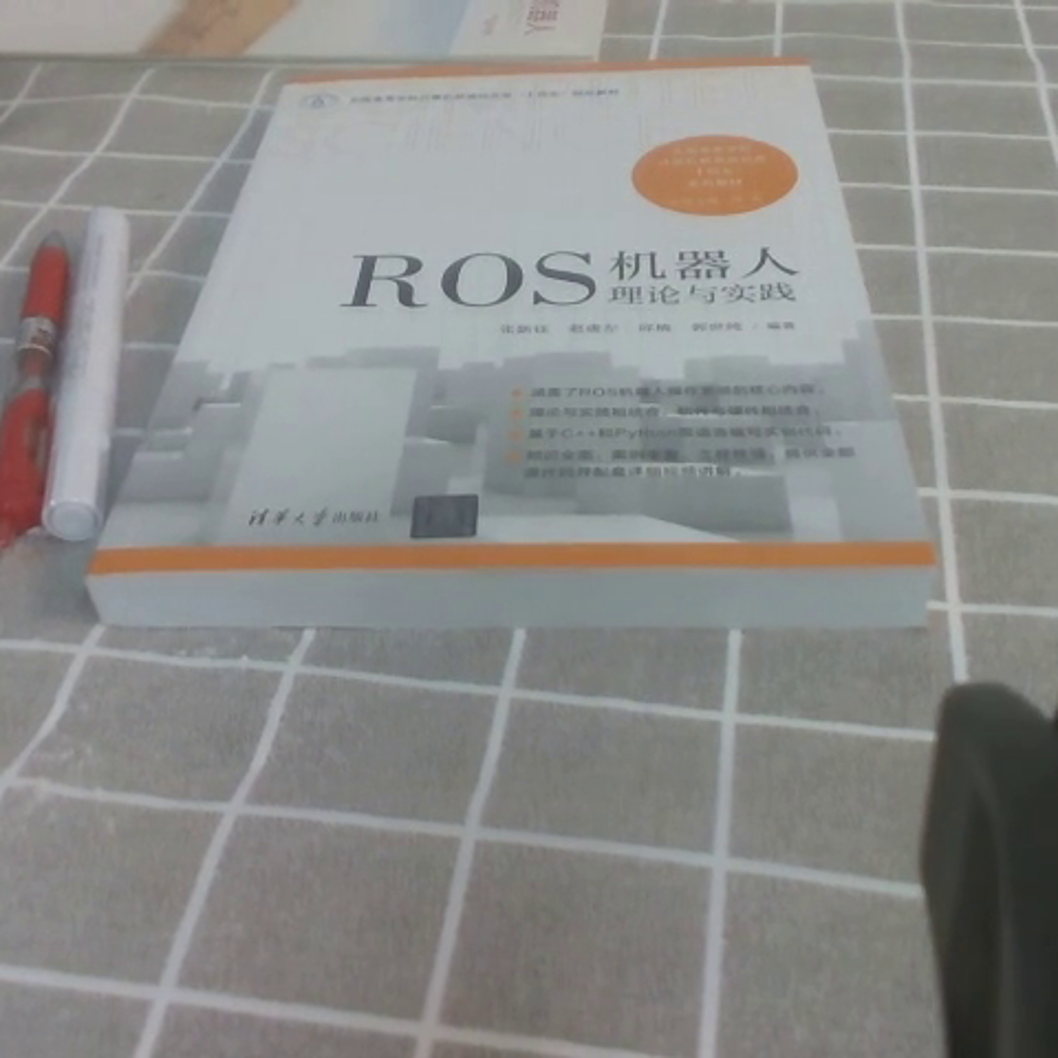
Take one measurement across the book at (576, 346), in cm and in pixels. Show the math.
True span: about 18.5 cm
Edge pixels: (179, 346), (876, 346)
Apparent span = 876 - 179 = 697 px
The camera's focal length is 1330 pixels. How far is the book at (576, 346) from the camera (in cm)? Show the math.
Depth = focal length * true span / apparent span = 1330 * 18.5 / 697 = 35.3 cm
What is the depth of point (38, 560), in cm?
32.5
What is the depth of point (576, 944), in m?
0.24
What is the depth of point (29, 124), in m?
0.51
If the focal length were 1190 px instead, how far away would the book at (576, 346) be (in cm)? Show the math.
Depth = focal length * true span / apparent span = 1190 * 18.5 / 697 = 31.6 cm
